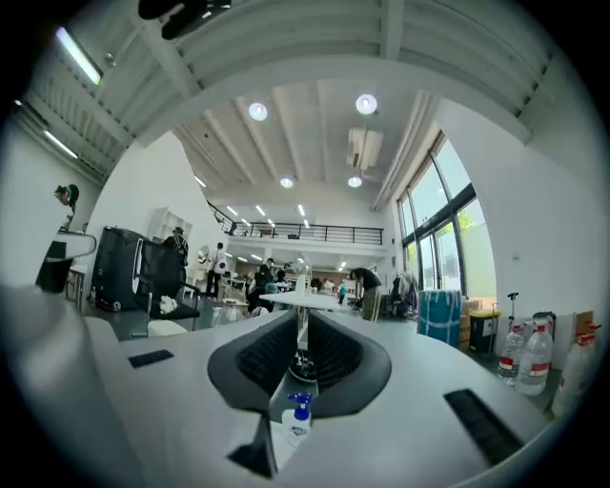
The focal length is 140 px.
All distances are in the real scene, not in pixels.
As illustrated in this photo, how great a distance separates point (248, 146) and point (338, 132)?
3.574m

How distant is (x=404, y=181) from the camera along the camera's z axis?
13.088 ft

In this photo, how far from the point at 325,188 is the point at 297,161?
1699 mm

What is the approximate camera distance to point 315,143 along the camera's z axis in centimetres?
460.2

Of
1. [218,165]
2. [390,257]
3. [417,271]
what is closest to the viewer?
[417,271]

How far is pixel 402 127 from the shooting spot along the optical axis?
3.060 meters

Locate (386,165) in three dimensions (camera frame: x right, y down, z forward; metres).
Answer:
(2.975, -2.785, 4.477)

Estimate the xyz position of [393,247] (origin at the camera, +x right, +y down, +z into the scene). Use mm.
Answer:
(3202, 218, 4740)

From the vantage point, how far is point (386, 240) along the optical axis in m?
5.292

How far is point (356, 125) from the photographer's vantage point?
3.546 meters

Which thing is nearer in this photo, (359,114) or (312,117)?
(359,114)

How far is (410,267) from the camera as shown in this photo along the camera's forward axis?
394.8 cm

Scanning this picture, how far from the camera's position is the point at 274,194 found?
6.462 metres

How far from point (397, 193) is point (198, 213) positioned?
6541mm

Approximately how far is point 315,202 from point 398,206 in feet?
11.116

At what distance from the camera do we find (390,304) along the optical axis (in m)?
4.215

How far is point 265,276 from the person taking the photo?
10.640 feet

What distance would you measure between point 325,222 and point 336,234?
710 mm

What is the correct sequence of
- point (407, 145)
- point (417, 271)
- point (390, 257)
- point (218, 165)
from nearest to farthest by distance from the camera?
point (407, 145), point (417, 271), point (390, 257), point (218, 165)

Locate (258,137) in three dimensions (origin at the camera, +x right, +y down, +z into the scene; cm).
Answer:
(-173.6, -388.5, 454.5)

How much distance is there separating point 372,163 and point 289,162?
10.972 ft

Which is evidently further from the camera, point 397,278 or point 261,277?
point 397,278

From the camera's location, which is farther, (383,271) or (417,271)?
(383,271)
